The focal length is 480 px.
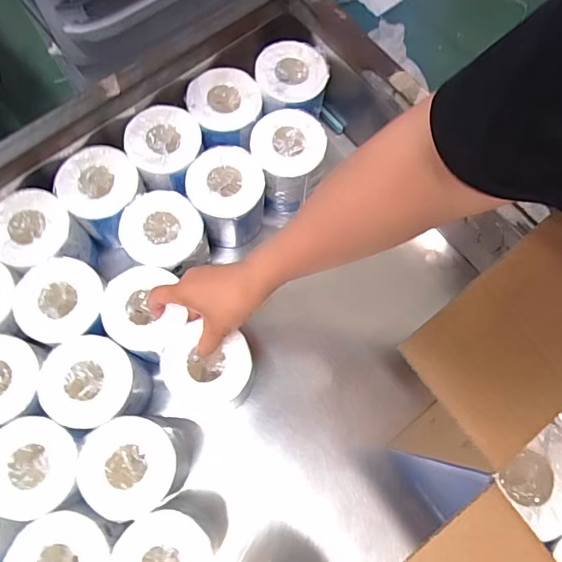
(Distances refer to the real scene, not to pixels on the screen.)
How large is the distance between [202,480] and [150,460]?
12.5 centimetres

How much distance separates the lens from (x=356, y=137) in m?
0.737

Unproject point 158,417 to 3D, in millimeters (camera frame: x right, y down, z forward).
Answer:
(-156, 173, 603)

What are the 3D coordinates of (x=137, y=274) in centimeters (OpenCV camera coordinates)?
(-16.6, -0.8, 55.2)

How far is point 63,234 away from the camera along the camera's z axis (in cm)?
56.5

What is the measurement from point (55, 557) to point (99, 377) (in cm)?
17.4

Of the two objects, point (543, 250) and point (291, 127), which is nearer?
point (543, 250)

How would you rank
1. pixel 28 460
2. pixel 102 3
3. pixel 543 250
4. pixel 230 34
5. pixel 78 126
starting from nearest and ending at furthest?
pixel 543 250 → pixel 28 460 → pixel 78 126 → pixel 230 34 → pixel 102 3

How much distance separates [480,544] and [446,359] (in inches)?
4.26

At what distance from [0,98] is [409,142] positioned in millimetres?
1883

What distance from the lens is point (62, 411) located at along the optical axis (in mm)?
503

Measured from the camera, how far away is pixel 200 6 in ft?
3.256

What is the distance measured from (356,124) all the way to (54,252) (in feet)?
1.522

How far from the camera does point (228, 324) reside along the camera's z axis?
478 mm

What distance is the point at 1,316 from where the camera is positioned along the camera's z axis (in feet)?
1.745

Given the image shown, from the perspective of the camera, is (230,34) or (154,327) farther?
(230,34)

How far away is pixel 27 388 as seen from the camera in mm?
509

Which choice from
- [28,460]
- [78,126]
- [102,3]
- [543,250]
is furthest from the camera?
[102,3]

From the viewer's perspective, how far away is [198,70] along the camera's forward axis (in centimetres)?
62.4

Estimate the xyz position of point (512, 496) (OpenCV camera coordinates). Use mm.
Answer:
(188, 175, 387)

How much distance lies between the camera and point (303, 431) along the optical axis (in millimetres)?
610

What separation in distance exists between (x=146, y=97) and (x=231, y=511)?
0.522 metres

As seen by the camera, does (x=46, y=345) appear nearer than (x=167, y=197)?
Yes
